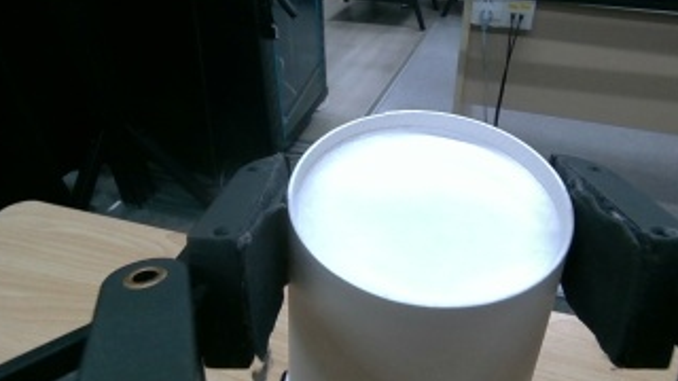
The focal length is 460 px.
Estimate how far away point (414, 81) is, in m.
2.44
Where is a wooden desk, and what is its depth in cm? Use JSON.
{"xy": [655, 68], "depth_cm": 126.9}
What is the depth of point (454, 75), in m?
2.51
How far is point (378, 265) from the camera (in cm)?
7.6
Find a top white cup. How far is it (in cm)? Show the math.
Pixel: (429, 227)
Edge pixels: (291, 261), (562, 269)
Size in the image = sqrt((562 - 291)^2 + (269 - 261)^2) = 271 px
True size ≈ 4.6 cm
Depth = focal length * true size / size in the image = 460 * 4.6 / 271 = 7.8 cm
